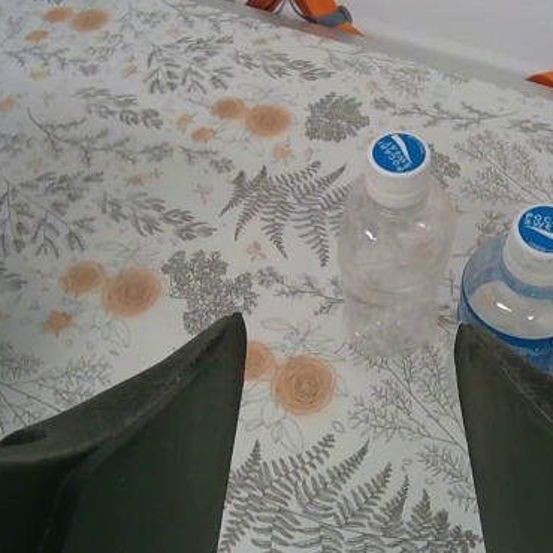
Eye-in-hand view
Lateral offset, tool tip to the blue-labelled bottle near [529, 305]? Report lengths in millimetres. right 78 millimetres
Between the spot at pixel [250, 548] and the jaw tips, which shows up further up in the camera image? the jaw tips
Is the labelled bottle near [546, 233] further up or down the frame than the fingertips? up
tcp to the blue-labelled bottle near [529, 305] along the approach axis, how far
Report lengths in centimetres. 7.1 centimetres
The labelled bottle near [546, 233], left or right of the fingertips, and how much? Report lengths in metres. right 0.080 metres
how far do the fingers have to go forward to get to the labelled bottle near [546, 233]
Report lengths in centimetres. 8.4 centimetres
